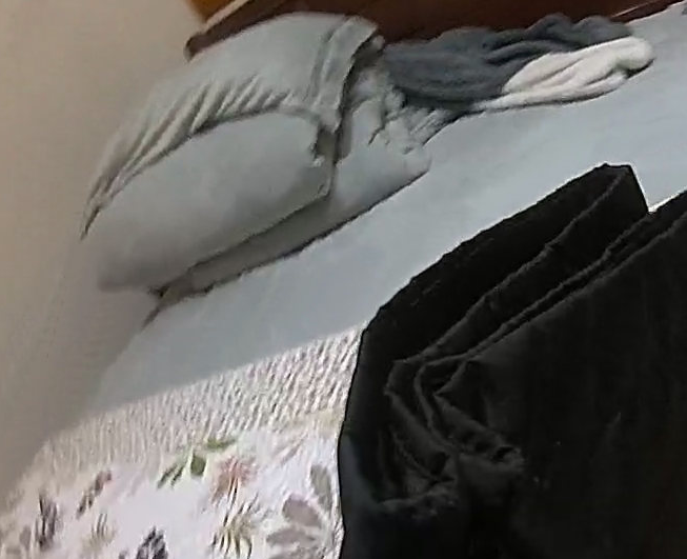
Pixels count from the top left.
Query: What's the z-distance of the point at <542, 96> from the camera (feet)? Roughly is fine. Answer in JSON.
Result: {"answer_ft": 4}
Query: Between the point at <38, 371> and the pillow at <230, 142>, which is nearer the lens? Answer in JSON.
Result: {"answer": "pillow at <230, 142>"}
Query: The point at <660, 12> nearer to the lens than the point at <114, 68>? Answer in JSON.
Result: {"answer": true}
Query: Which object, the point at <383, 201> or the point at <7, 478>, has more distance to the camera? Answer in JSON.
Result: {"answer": "point at <7, 478>"}
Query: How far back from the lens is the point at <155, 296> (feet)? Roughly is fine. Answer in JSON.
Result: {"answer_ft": 8}
